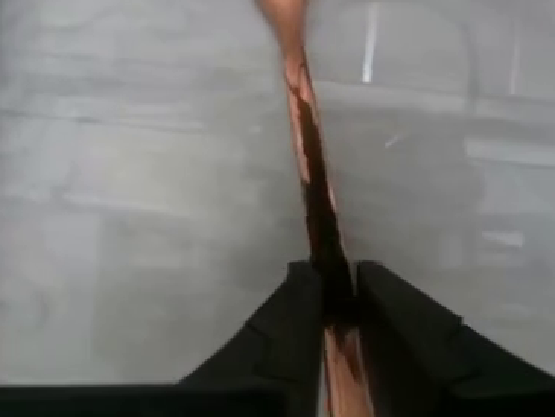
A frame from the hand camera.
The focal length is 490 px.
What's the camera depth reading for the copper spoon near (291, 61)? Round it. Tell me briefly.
Looks like 0.11 m.

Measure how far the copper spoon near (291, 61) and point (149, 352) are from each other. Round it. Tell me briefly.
Estimated: 0.07 m.

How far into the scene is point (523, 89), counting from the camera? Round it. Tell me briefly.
Close to 0.11 m.

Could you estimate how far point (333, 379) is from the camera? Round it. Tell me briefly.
That's 0.11 m.

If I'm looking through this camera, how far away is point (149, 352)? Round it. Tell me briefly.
0.12 m.

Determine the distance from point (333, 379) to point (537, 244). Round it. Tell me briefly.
The distance is about 0.06 m.

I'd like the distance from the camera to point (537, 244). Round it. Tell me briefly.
The depth is 0.11 m.

